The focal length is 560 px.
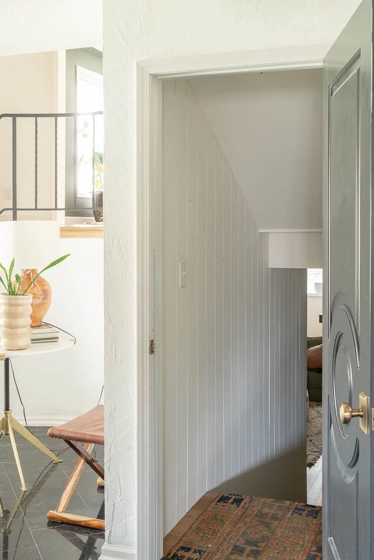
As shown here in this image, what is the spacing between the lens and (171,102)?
2424 mm

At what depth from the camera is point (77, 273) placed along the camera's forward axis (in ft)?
14.2

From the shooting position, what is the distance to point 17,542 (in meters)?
2.58

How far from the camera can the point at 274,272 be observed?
3.91 m

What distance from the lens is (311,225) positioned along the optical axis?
351cm

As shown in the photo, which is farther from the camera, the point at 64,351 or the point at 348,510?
the point at 64,351

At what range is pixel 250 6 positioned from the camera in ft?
6.77

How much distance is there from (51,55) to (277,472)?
380cm

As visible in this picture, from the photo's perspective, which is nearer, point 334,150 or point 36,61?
point 334,150

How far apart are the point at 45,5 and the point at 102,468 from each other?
2.34m

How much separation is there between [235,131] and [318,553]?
202 centimetres

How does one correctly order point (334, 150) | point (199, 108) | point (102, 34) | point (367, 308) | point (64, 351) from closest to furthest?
point (367, 308) < point (334, 150) < point (102, 34) < point (199, 108) < point (64, 351)

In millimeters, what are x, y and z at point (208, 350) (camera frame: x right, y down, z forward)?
(112, 367, 2898)

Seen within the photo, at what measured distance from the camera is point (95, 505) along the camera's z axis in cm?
299

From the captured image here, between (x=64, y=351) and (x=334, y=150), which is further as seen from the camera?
(x=64, y=351)

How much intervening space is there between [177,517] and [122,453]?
492 mm

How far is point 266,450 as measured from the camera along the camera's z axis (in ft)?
12.5

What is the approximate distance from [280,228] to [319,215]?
300 mm

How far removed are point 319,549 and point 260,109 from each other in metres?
2.02

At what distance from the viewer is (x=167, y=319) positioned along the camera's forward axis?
244 cm

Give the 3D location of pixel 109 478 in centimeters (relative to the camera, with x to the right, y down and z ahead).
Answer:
(-32, 83, 235)

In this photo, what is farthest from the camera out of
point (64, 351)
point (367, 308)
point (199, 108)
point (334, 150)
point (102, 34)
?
point (64, 351)

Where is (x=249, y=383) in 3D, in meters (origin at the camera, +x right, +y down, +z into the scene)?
(0.39, 0.65, 3.49)
